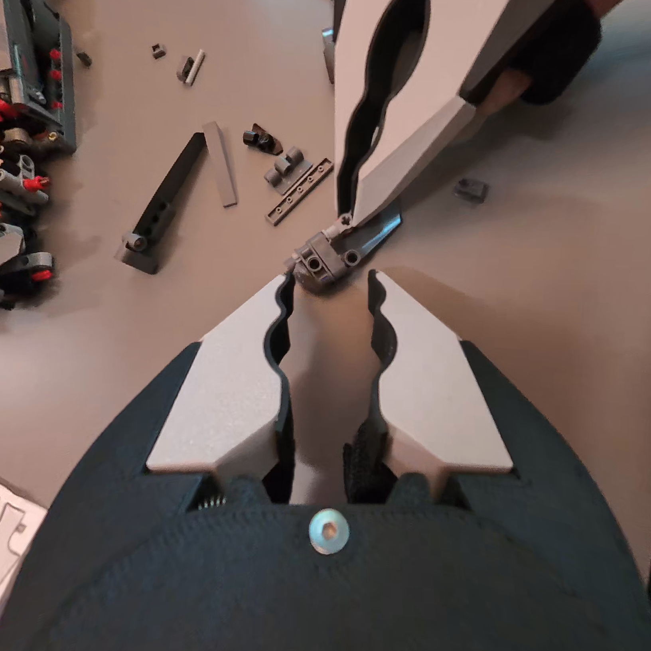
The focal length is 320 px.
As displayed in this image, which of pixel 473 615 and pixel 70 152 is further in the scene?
pixel 70 152

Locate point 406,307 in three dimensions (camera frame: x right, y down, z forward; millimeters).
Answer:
(27, -7, 106)

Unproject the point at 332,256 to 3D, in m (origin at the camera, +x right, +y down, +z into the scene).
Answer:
(0.004, -0.033, 0.150)

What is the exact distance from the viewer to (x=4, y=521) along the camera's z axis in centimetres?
17.0

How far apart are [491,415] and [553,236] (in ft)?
0.409

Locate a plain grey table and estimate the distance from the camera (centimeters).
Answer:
[529,298], 14.9 centimeters

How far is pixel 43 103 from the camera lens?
18.0 cm

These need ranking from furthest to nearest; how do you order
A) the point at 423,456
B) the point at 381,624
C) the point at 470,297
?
the point at 470,297
the point at 423,456
the point at 381,624

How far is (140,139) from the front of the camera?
0.192m

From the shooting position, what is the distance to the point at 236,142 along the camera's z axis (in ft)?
0.598

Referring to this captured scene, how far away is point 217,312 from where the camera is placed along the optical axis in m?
0.170

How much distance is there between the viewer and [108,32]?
0.207 meters

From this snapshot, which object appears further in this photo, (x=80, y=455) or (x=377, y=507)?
(x=80, y=455)

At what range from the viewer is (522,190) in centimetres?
15.5

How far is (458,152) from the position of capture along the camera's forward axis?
0.533 ft

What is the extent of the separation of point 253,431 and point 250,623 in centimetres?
3.1

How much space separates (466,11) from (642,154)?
13.0cm

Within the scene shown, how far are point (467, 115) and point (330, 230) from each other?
71mm

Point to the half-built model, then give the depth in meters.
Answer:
[3,104], 0.176 meters
